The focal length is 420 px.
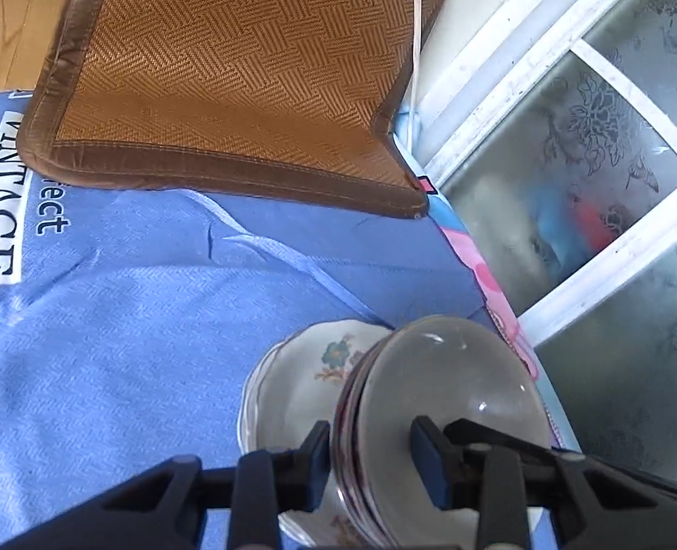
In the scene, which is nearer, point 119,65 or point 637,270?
point 119,65

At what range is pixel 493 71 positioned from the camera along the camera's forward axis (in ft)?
1.599

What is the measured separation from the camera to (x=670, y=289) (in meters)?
0.319

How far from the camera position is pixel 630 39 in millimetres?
356

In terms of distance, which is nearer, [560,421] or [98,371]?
[98,371]

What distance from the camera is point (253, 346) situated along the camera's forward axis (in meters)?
0.203

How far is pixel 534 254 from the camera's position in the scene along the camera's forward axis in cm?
48.8

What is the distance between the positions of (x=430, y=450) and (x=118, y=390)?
0.422 ft

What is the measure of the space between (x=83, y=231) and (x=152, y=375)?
0.093 metres

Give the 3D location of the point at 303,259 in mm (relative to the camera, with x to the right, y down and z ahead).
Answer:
(-21, -9, 249)

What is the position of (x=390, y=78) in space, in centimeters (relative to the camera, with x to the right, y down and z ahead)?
(5.3, -22.3, 43.7)

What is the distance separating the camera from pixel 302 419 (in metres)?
0.172

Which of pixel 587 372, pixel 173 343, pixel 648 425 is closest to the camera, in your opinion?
pixel 173 343

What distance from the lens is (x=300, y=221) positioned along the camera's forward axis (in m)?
0.290

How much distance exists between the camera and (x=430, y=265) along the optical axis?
0.337 meters

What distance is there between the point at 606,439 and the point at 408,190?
13.34 inches

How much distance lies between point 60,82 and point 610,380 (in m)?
0.592

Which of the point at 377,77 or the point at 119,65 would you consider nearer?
the point at 119,65

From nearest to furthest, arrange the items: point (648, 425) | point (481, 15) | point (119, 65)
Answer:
1. point (119, 65)
2. point (648, 425)
3. point (481, 15)

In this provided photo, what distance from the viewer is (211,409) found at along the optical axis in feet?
0.570

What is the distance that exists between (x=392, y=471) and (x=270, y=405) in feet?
0.188

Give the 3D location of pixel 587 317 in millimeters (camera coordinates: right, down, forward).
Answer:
(266, 39, 397)

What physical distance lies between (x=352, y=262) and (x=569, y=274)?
31.0 cm
